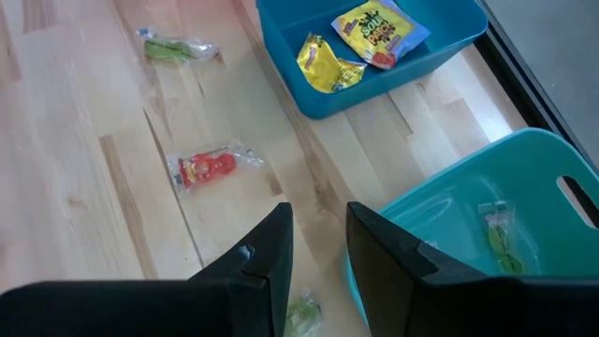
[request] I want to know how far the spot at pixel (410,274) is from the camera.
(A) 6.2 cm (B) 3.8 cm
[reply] (A)
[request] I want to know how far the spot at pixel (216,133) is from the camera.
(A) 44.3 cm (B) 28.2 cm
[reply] (B)
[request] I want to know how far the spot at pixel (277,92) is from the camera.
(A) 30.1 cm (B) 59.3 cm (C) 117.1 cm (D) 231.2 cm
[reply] (A)
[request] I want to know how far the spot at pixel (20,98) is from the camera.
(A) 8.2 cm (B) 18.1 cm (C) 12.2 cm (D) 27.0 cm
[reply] (D)
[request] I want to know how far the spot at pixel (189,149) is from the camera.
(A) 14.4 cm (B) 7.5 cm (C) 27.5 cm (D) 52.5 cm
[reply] (C)
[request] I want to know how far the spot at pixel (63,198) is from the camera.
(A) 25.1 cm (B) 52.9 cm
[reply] (A)
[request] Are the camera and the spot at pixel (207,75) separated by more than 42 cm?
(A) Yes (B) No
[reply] (B)
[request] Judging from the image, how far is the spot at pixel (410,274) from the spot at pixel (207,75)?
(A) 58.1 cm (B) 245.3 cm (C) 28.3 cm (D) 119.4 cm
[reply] (C)
